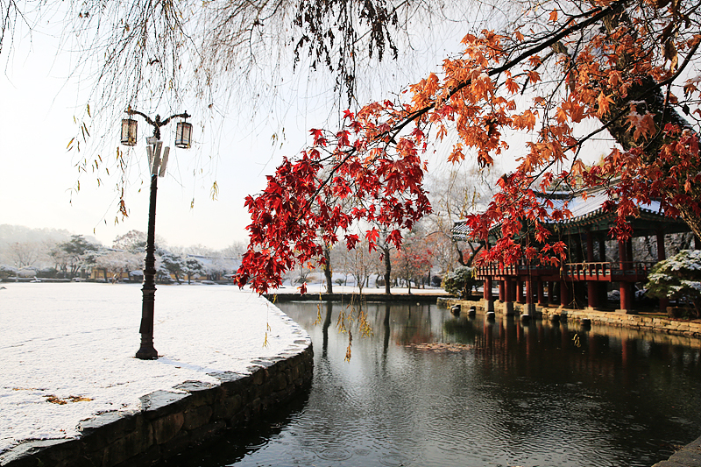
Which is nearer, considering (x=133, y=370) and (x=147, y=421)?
(x=147, y=421)

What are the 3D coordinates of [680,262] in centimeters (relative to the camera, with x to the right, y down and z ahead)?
(944, 83, 1257)

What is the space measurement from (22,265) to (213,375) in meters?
55.8

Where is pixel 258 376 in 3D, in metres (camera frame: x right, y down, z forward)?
(-1.14, 1.76, 5.41)

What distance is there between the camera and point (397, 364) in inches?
334

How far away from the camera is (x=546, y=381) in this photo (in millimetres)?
7301

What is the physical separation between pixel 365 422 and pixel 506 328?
10954 millimetres

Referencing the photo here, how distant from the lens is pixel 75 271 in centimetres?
4103

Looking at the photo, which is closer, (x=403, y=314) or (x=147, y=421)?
(x=147, y=421)

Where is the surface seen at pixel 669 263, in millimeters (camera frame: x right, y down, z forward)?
(9381, 877, 12938)

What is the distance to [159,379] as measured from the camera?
4656 mm

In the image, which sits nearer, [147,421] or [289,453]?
[147,421]

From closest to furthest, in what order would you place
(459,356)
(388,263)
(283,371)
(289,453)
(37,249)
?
(289,453) → (283,371) → (459,356) → (388,263) → (37,249)

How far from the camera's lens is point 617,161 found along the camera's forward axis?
3430 mm

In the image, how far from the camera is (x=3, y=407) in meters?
3.48

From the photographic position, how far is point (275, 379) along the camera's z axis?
582cm

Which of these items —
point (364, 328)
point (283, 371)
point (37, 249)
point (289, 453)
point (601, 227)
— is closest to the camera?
point (364, 328)

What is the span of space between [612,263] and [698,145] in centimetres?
1383

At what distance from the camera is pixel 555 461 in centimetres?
431

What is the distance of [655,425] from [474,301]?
17842 millimetres

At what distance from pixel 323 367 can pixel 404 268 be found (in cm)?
3043

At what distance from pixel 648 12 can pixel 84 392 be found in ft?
20.1

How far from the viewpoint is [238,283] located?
9.43 feet
